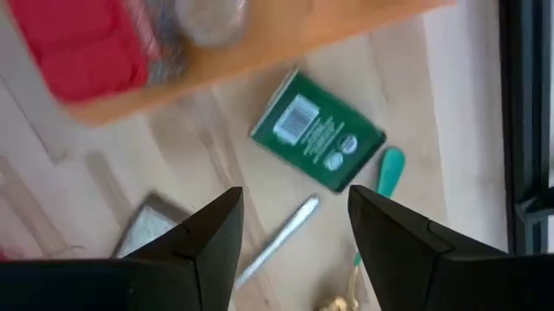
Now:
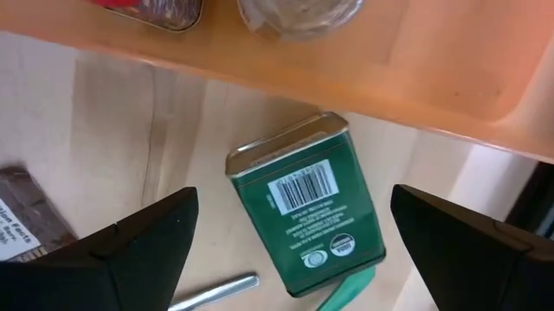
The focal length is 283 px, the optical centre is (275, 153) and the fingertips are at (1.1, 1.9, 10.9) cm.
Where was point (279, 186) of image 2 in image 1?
[281, 127]
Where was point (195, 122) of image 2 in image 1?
[220, 119]
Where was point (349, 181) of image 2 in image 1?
[321, 99]
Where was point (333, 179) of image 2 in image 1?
[310, 104]
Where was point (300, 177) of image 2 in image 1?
[290, 114]
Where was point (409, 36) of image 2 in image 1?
out of view
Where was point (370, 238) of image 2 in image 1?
[364, 129]
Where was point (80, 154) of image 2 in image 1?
[176, 171]
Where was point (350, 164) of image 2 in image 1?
[312, 89]
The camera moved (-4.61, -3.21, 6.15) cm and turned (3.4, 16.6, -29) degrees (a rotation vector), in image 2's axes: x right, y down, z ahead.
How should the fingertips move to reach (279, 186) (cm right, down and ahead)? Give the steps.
Match in image 1: (281, 127)
Lens distortion: small
Corrected for the turn = (281, 127) rotated by (-3.4, -16.6, 29) degrees = (209, 128)
Parallax in x = 209 - 279 = -70 px
Pixels from centre = 209 - 275 = -66 px
Depth = (focal length · move right - pixels from centre · move ahead) / parallax = (283 · (-4.61) - (-66) · 6.15) / (-70) = (-1304.63 - (-405.9)) / (-70) = -898.73 / (-70) = 12.8 cm
Right of the camera = (x - centre x) · depth / focal length = (279 - 275) · 12.8 / 283 = 0.2 cm
Down from the camera = (y - centre y) · depth / focal length = (186 - 153) · 12.8 / 283 = 1.5 cm
Offset = (right, down, depth) - fingertips = (0.2, 1.5, 12.8) - (1.1, 1.9, 10.9) = (-0.9, -0.4, 1.9) cm
Between the fingers? no
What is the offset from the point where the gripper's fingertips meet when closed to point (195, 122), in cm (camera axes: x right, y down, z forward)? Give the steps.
Match in image 1: (220, 119)
Lens distortion: small
Corrected for the turn = (220, 119) rotated by (-3.4, -16.6, 29) degrees = (154, 87)
Parallax in x = 154 - 195 = -41 px
Pixels from centre = 154 - 275 = -121 px
Depth = (focal length · move right - pixels from centre · move ahead) / parallax = (283 · (-4.61) - (-121) · 6.15) / (-41) = (-1304.63 - (-744.15)) / (-41) = -560.48 / (-41) = 13.7 cm
Right of the camera = (x - centre x) · depth / focal length = (195 - 275) · 13.7 / 283 = -3.9 cm
Down from the camera = (y - centre y) · depth / focal length = (122 - 153) · 13.7 / 283 = -1.5 cm
Offset = (right, down, depth) - fingertips = (-3.9, -1.5, 13.7) - (1.1, 1.9, 10.9) = (-5.0, -3.4, 2.8) cm
Between the fingers? no
